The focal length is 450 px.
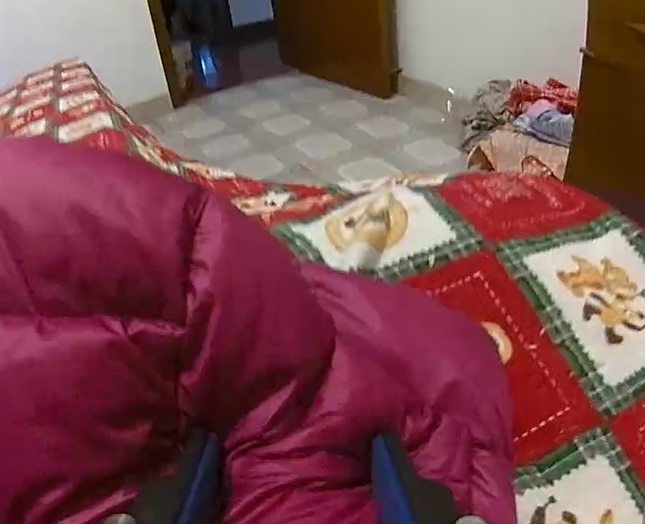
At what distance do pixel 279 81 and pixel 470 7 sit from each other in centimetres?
127.3

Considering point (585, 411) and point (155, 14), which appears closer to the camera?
point (585, 411)

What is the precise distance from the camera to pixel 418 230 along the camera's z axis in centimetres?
21.0

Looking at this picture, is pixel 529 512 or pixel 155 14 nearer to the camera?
pixel 529 512

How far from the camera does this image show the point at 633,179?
2.407ft

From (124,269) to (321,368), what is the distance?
0.057m

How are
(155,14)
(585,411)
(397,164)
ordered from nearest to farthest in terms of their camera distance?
1. (585,411)
2. (397,164)
3. (155,14)

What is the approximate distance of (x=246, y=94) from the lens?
2318mm

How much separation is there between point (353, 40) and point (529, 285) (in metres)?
2.185

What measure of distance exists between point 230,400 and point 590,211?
0.218m

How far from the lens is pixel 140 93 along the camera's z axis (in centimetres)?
210.8

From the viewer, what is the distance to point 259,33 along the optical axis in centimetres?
378.4

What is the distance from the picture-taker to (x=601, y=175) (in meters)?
0.802

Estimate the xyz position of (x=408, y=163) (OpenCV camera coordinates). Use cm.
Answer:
(30.1, -34.9, 152.9)

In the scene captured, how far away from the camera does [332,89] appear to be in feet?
7.418

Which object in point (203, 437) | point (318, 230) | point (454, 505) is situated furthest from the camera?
point (318, 230)

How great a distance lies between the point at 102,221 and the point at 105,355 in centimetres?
3.5

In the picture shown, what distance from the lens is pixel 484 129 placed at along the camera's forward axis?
143.2 centimetres

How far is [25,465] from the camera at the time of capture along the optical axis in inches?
3.30

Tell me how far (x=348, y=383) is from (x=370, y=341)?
0.019m

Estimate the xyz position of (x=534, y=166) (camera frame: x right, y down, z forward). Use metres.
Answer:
(0.592, -0.283, 1.134)

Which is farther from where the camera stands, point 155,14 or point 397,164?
point 155,14

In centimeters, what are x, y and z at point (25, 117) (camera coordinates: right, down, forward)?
(-46.8, -25.6, 58.1)
